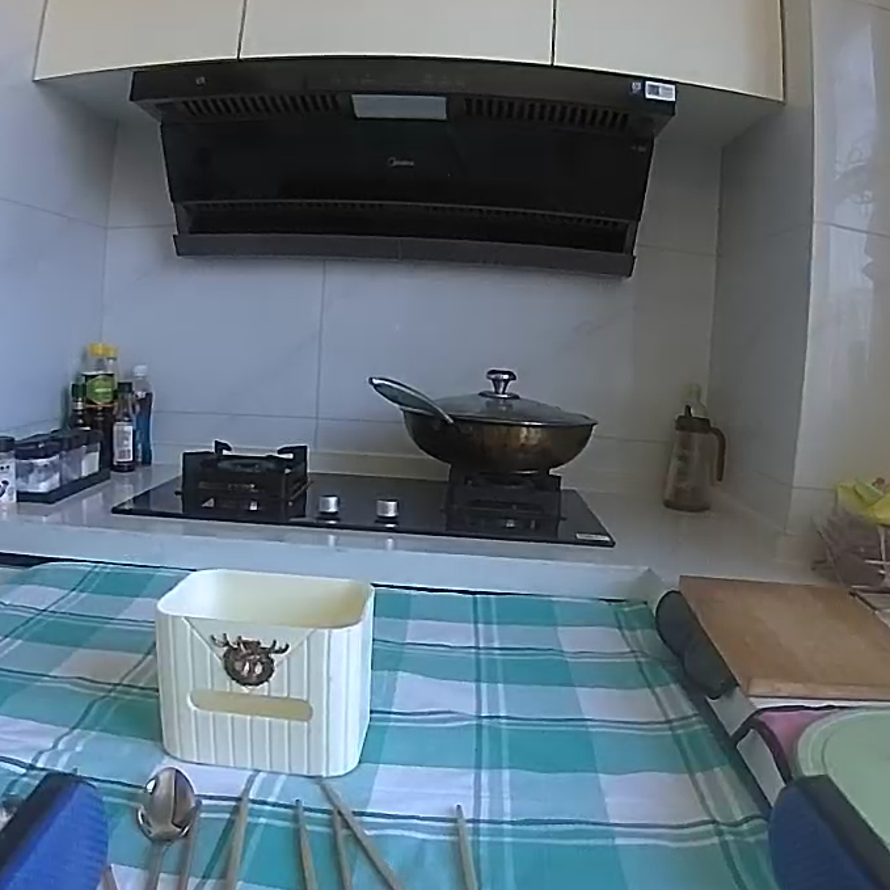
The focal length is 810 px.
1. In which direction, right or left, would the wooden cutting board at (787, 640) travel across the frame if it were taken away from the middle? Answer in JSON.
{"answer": "right"}
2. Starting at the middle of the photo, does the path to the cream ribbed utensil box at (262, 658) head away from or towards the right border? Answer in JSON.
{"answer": "away from"}
